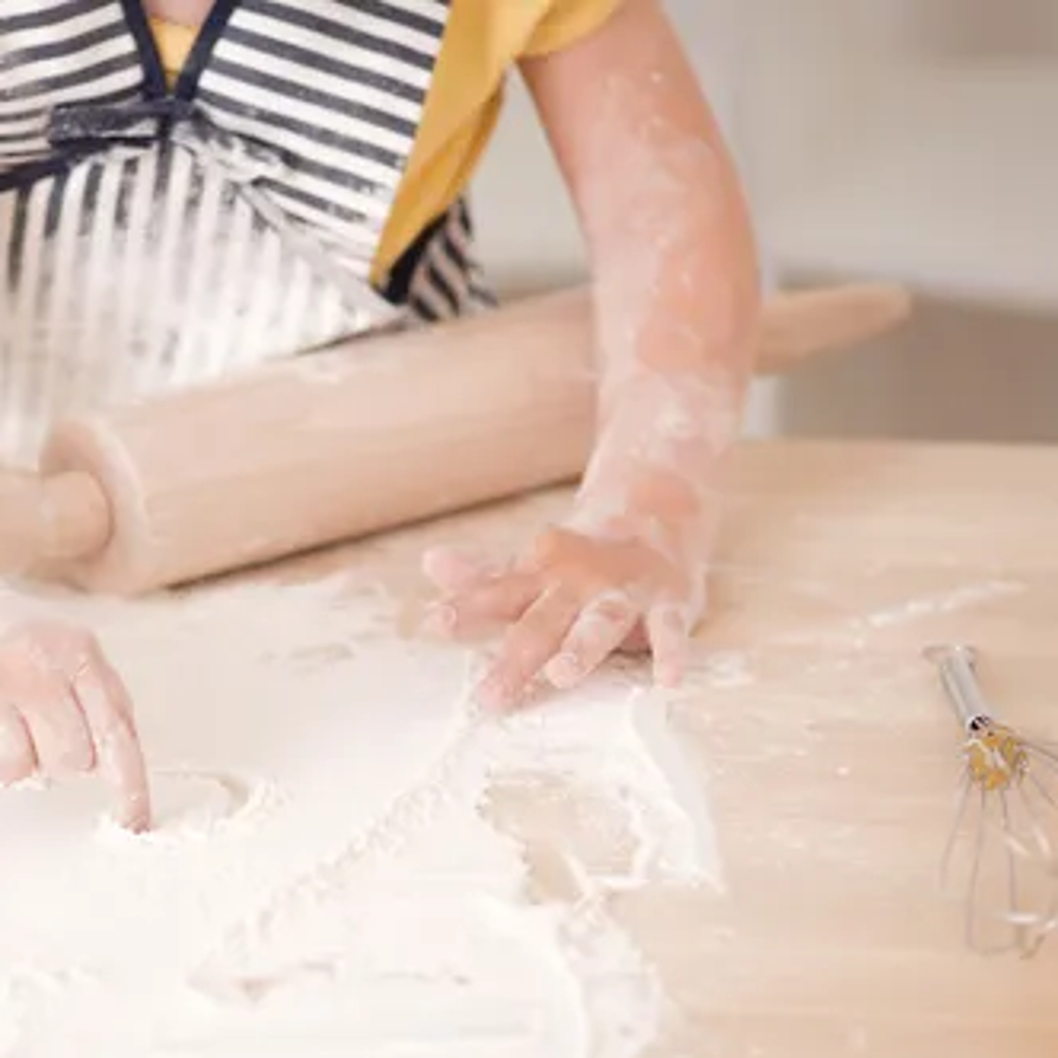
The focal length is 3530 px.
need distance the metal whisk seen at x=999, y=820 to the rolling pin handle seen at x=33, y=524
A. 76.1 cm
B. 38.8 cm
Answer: B.
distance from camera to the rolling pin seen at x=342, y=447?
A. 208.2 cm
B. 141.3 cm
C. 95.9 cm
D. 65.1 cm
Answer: B.
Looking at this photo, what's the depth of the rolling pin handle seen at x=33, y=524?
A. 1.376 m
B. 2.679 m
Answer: A.
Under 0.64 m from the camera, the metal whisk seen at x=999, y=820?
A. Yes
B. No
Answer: B.
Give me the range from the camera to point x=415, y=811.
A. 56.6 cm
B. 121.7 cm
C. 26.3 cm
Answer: B.
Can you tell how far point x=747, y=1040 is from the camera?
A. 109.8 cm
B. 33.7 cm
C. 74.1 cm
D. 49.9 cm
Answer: A.
